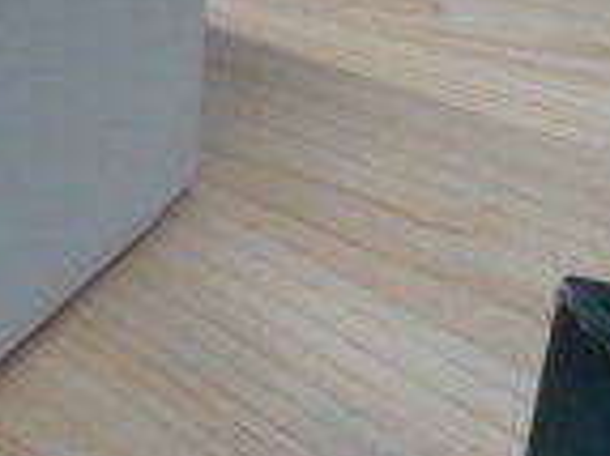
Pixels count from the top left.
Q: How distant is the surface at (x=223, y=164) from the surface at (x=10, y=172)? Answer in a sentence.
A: The direct distance between the surface at (x=10, y=172) and the surface at (x=223, y=164) works out to 3.4 in.
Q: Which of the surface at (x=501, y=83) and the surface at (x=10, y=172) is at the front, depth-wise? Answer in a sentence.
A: Comparing how far the surface at (x=501, y=83) and the surface at (x=10, y=172) are from the camera, the nearer is the surface at (x=10, y=172).
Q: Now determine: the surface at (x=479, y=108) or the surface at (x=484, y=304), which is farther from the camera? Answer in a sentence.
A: As for the surface at (x=479, y=108) and the surface at (x=484, y=304), the farther away is the surface at (x=479, y=108).
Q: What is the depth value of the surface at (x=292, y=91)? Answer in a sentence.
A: Along the camera's viewing axis, the surface at (x=292, y=91) is 10.2 in out.
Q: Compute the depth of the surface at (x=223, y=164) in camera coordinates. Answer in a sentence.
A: The estimated depth of the surface at (x=223, y=164) from the camera is 9.2 in.
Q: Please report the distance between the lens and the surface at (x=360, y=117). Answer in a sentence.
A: The distance between the lens and the surface at (x=360, y=117) is 9.9 in.
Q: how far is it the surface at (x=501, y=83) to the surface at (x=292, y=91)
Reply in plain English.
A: Straight-line distance, the surface at (x=501, y=83) to the surface at (x=292, y=91): 2.2 in.
